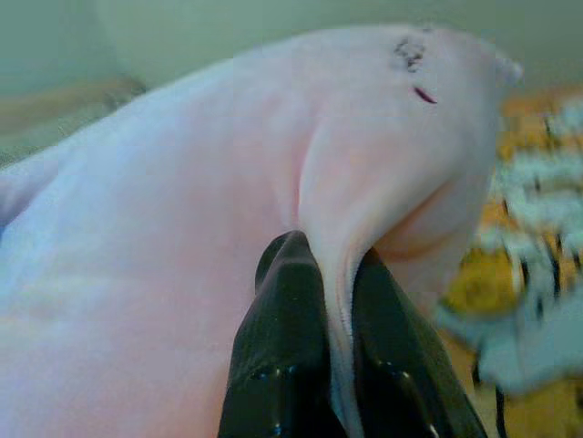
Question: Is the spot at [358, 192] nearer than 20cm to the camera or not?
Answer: yes

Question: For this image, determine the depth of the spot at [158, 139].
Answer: Its depth is about 14.3cm.

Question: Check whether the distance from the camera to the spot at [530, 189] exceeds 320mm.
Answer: yes

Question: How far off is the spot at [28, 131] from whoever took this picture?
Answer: The depth is 98.7cm.

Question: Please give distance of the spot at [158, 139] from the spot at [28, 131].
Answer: The distance is about 109.2cm.

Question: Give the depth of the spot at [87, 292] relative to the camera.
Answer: It's roughly 10.8cm from the lens.

